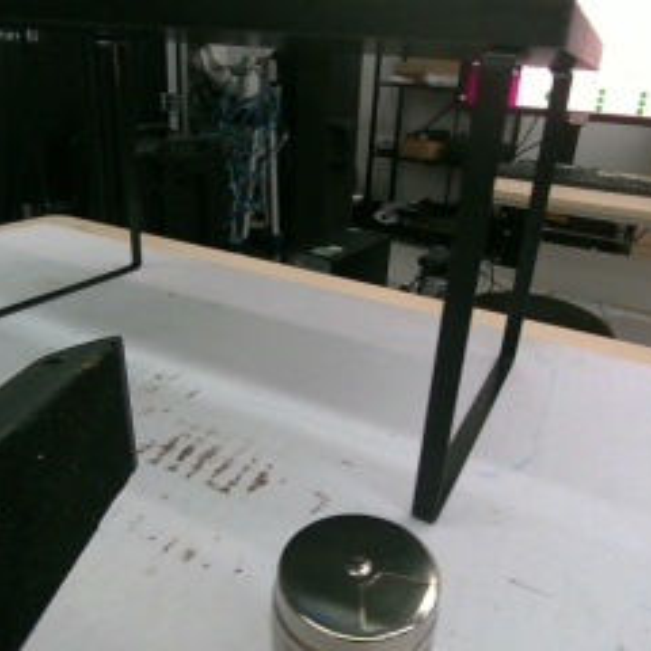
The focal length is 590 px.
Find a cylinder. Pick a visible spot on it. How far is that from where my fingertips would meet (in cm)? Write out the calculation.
Where the fingertips would meet: at (398, 358), depth ≈ 11.2 cm
Cylinder: at (356, 587), depth ≈ 13.9 cm
Ahead = object depth - fingertip depth = 13.9 - 11.2 = 2.7 cm
Right of the fingertips ≈ -0.8 cm
Down from the fingertips ≈ 5.6 cm
Distance = √(ahead² + right² + down²) = √(2.7² + (-0.8)² + 5.6²) = 6.3 cm
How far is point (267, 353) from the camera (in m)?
0.420
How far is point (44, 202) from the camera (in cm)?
203.6
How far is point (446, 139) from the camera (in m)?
3.091
